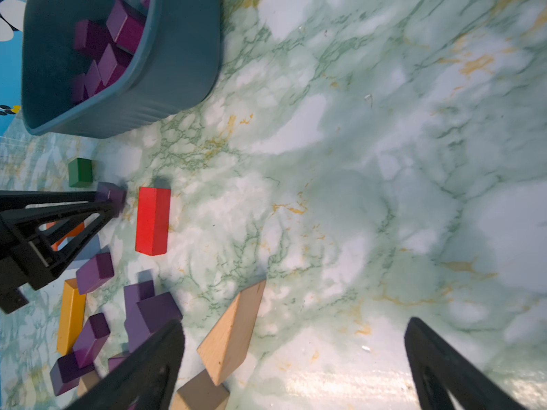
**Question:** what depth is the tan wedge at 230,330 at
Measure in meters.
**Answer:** Around 0.151 meters

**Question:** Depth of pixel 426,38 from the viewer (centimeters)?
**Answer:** Around 12.1 centimeters

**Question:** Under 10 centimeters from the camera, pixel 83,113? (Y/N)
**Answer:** N

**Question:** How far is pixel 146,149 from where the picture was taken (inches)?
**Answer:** Around 10.0 inches

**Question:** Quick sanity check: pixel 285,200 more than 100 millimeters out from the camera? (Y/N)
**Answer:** Y

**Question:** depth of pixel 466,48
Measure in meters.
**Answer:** Around 0.111 meters

